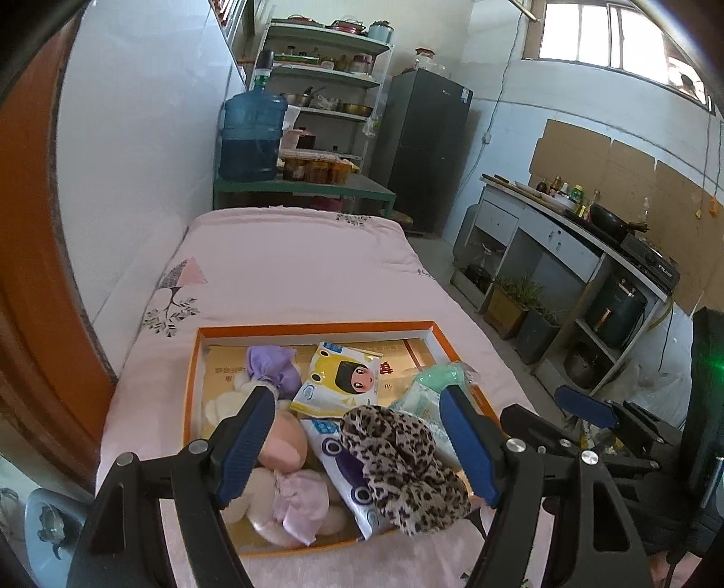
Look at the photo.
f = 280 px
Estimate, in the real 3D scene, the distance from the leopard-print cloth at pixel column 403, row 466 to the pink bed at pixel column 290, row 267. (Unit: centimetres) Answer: 38.8
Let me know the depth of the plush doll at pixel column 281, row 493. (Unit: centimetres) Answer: 14.9
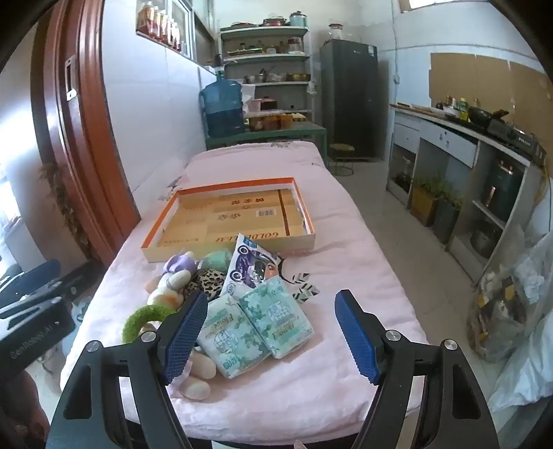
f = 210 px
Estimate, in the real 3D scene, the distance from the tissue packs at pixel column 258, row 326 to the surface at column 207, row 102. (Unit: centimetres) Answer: 140.9
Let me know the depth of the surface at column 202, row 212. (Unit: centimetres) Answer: 45.4
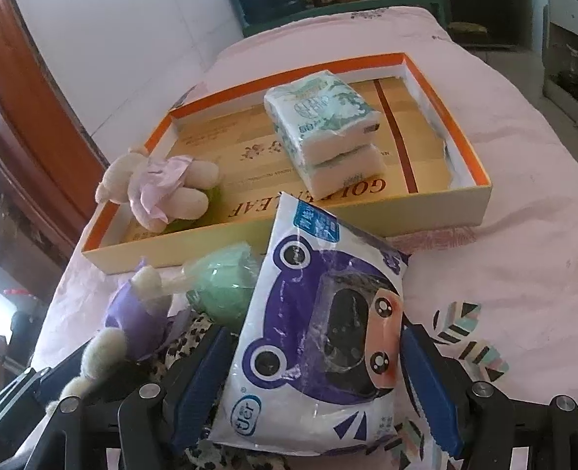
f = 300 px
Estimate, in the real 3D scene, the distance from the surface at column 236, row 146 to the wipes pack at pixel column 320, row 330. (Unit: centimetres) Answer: 22.3
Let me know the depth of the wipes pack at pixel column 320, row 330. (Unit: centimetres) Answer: 10.7
